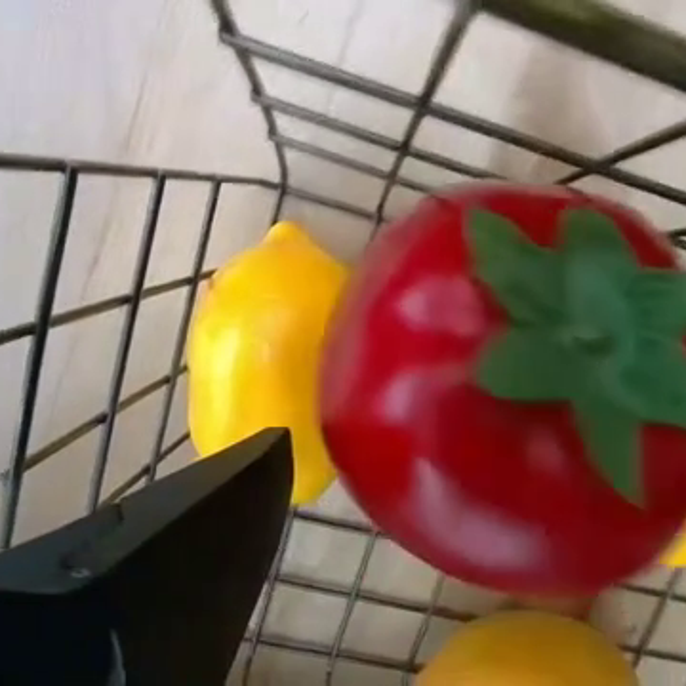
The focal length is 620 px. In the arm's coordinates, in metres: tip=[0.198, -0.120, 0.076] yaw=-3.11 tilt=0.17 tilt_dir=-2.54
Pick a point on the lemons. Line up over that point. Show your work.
Lemons: at (258, 353)
Spot straight below the gripper: (493, 457)
Offset right in the picture ≈ -0.046 m
Offset up in the picture ≈ 0.010 m
Picture right, in the arm's axes = (cos(yaw), sin(yaw)) = (cos(-3.11), sin(-3.11)) = (-1.000, -0.032)
Picture up, in the arm's axes = (-sin(yaw), cos(yaw)) = (0.032, -1.000)
Move = offset right * picture right + offset up * picture up = -0.046 * (-1.000, -0.032) + 0.010 * (0.032, -1.000) = (0.046, -0.009) m
New position = tip + move = (0.198, -0.120) + (0.046, -0.009) = (0.244, -0.129) m
Length of the move = sqrt(0.046^2 + (-0.009)^2) = 0.047 m
Already lined up (within 0.02 m)? 0.047 >= 0.02, so no
